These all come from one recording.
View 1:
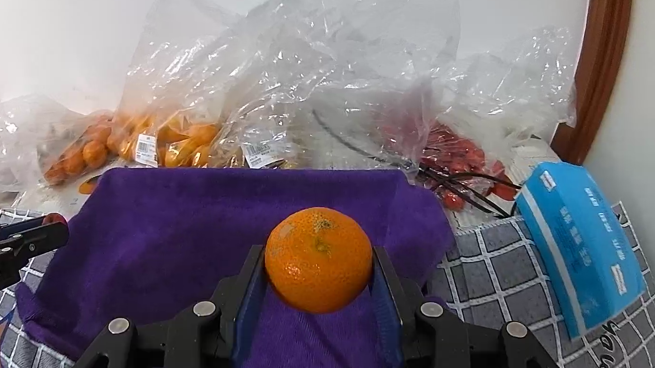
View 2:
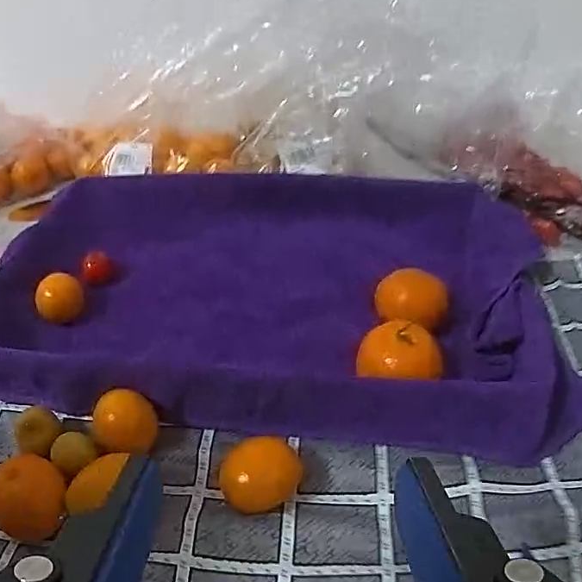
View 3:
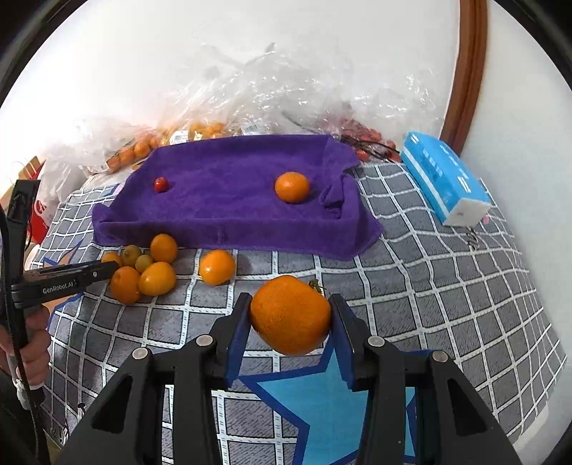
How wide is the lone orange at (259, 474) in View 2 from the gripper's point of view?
1.4in
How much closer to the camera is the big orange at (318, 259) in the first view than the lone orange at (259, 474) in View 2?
4.8in
